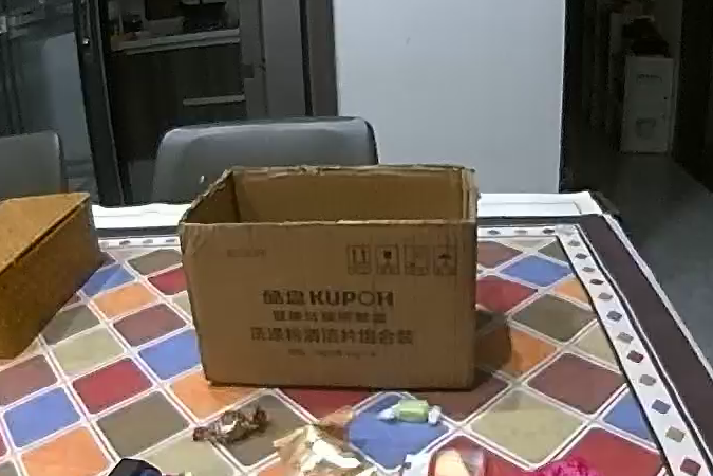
<question>Which side edge of the image is the biscuit not nearer to than the dark twisted candy seen at column 230, row 422, left or right?</question>
<answer>Left</answer>
<question>Which direction would be a mistaken instruction for sliding from the biscuit over to the dark twisted candy seen at column 230, row 422 in this image, left or right?</question>
<answer>Right</answer>
